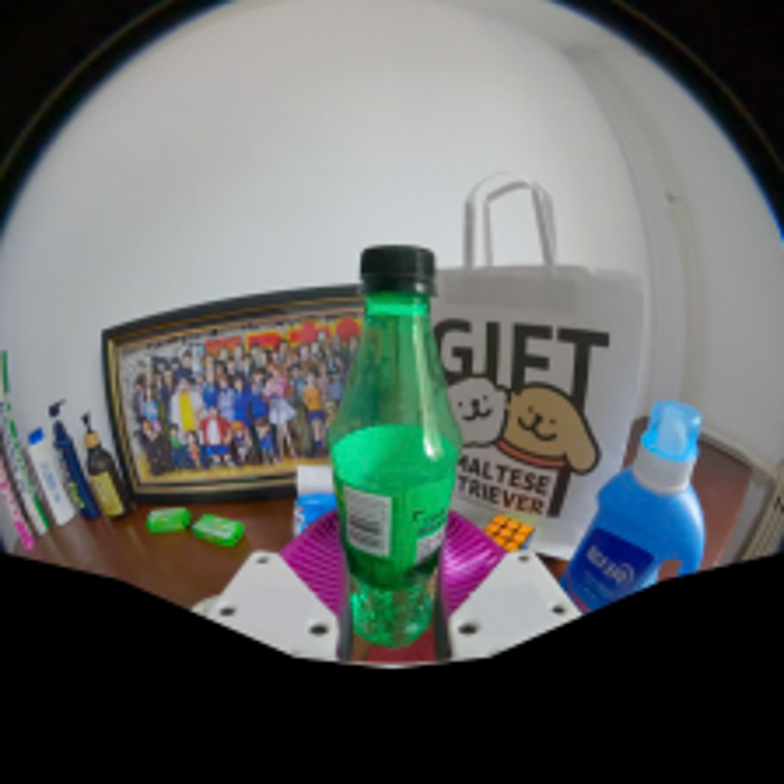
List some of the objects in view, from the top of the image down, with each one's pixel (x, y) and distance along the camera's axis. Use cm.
1. white gift bag: [544, 365]; 29.2 cm
2. framed group photo: [218, 400]; 46.6 cm
3. green packet: [166, 519]; 37.1 cm
4. green packet: [218, 530]; 36.9 cm
5. orange puzzle cube: [505, 530]; 32.0 cm

